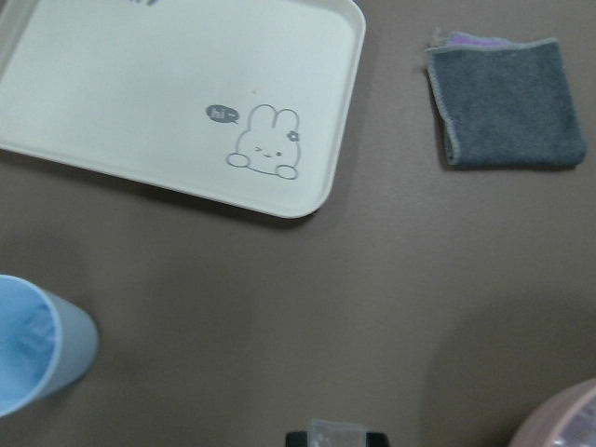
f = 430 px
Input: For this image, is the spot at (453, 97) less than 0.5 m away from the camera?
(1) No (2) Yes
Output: (2)
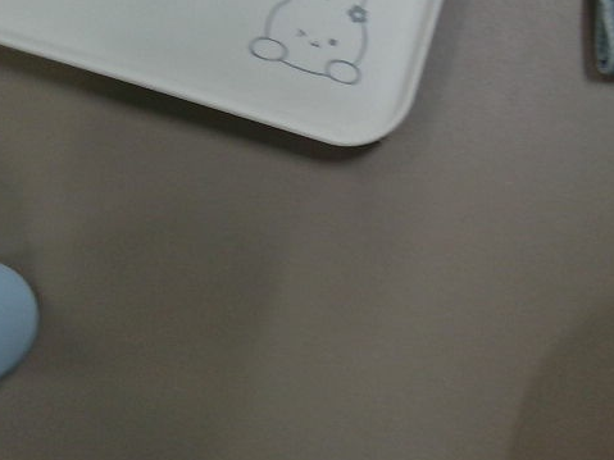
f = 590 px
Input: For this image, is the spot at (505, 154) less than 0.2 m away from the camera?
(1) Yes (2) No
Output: (2)
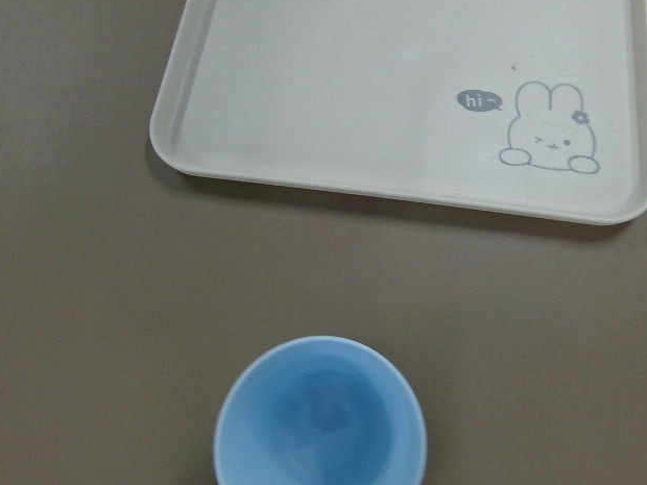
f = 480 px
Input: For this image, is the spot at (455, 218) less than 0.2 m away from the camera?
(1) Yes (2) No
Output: (2)
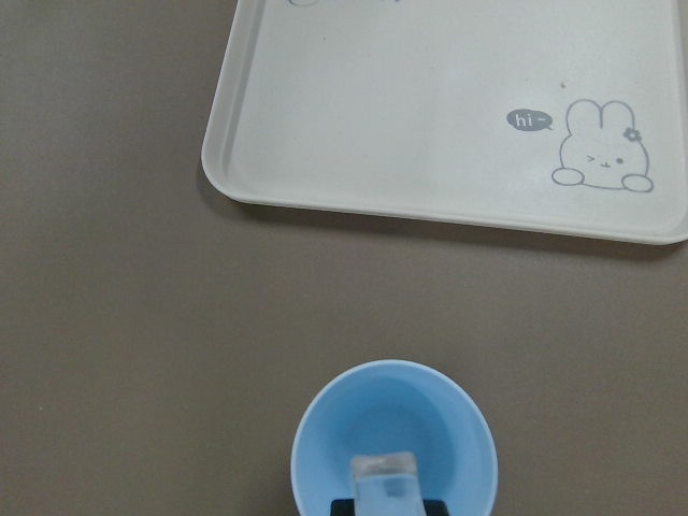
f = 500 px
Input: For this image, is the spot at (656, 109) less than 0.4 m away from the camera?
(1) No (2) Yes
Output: (2)
